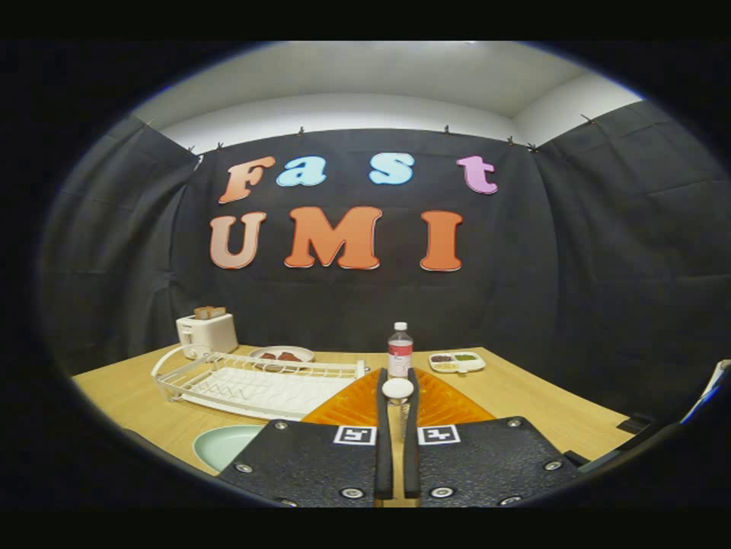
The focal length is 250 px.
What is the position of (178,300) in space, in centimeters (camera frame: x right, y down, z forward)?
(-82.5, 11.7, 86.1)

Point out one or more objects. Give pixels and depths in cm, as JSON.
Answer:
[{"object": "plate", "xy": [228, 444], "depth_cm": 23.9}, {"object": "worktop", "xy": [528, 396], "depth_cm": 38.1}, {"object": "dish rack", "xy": [254, 381], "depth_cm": 50.0}, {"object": "bottle", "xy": [400, 349], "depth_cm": 55.6}, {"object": "tray", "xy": [457, 361], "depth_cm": 65.4}, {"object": "toaster", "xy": [206, 333], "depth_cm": 58.3}]

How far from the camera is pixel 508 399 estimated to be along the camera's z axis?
39.3 cm

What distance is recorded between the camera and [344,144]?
0.930 m

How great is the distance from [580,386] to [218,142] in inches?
85.23

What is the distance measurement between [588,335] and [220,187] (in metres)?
1.666

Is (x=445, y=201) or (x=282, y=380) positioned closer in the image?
(x=282, y=380)

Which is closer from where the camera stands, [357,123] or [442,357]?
[442,357]

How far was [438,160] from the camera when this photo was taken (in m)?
0.902

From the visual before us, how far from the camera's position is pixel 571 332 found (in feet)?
2.245

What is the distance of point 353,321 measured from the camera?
2.817 feet

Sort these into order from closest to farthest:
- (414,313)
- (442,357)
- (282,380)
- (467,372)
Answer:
(282,380) < (467,372) < (442,357) < (414,313)

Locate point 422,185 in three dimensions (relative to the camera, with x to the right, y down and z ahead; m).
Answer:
(0.211, -0.395, 0.890)

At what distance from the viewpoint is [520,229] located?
0.837 metres

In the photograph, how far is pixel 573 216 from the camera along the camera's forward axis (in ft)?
2.284

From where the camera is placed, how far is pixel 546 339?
75.9cm

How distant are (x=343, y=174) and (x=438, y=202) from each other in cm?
39.3

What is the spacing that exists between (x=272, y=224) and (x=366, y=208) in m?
0.368
